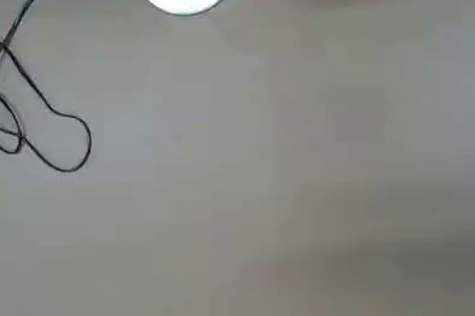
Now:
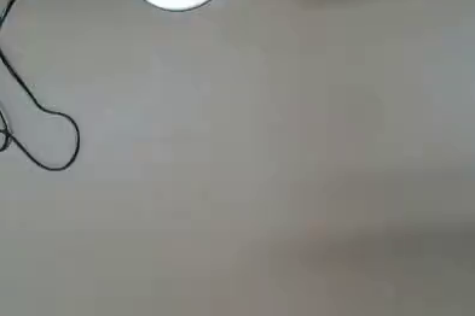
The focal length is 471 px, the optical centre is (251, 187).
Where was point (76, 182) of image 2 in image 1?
[88, 183]
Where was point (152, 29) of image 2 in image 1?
[161, 33]
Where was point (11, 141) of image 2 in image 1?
[24, 144]
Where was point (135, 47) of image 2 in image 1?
[145, 51]
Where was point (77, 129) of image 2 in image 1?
[89, 132]
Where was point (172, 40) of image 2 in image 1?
[180, 43]
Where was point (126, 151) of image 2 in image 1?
[136, 152]
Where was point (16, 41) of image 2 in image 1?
[29, 47]
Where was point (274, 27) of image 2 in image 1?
[279, 29]
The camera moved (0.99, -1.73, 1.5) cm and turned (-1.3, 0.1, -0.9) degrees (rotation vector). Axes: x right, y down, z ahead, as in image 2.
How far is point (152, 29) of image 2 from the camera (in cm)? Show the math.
Same point in image 1: (161, 33)
Lens distortion: small
Corrected for the turn = (161, 33) rotated by (1.3, -0.1, 0.9) degrees = (162, 20)
Parallax in x = 162 − 152 = 10 px
Pixels from centre = 162 − 251 = -89 px
Depth = (focal length × move right − pixels from centre × move ahead) ÷ parallax = (471 × 0.99 − (-89) × 1.5) ÷ 10 = (466.29 − (-133.5)) ÷ 10 = 599.79 ÷ 10 = 60.0 cm
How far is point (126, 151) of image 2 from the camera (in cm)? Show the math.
Same point in image 1: (136, 152)
Lens distortion: small
Corrected for the turn = (136, 152) rotated by (1.3, -0.1, 0.9) degrees = (136, 139)
Parallax in y = 139 − 151 = -12 px
Pixels from centre = 139 − 187 = -48 px
Depth = (focal length × move down − pixels from centre × move ahead) ÷ parallax = (471 × (-1.73) − (-48) × 1.5) ÷ (-12) = (-814.83 − (-72)) ÷ (-12) = -742.83 ÷ (-12) = 61.9 cm
